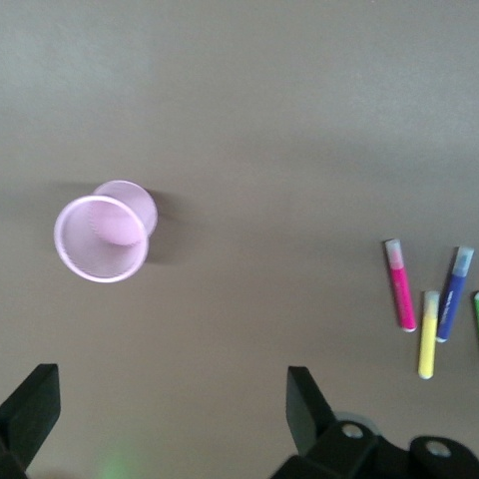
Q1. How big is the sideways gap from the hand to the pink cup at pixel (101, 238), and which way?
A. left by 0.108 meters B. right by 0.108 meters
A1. A.

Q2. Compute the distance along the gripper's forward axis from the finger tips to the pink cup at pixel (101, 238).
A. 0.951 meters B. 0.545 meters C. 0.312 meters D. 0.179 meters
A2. C.

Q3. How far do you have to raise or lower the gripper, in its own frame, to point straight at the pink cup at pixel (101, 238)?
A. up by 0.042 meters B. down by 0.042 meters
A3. A.

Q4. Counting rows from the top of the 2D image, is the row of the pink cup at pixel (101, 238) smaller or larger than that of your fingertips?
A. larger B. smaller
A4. B.

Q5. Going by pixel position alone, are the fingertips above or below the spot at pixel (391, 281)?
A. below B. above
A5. A.

